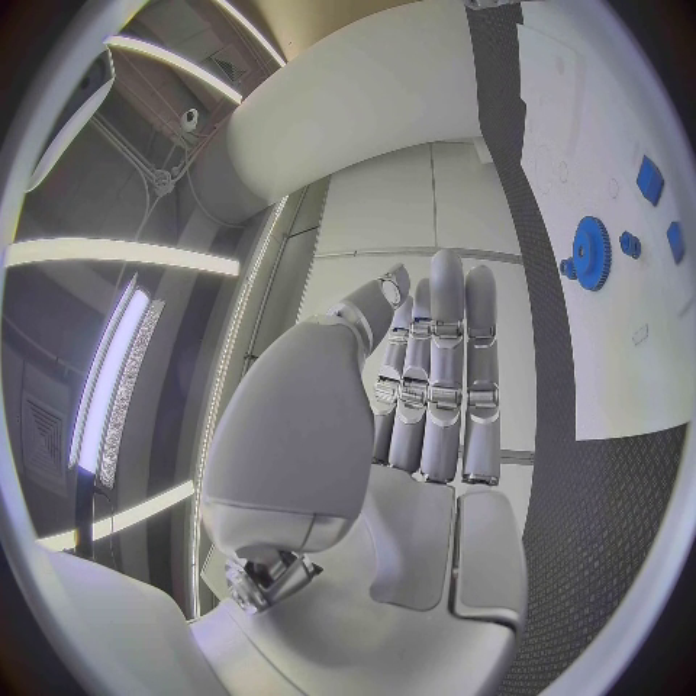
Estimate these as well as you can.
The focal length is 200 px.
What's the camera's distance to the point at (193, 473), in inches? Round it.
45 in
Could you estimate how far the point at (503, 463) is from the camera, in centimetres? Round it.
71 cm
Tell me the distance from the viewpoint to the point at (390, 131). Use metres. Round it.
0.88 m
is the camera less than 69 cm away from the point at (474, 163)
No
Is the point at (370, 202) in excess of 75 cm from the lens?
Yes
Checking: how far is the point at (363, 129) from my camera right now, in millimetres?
905 mm
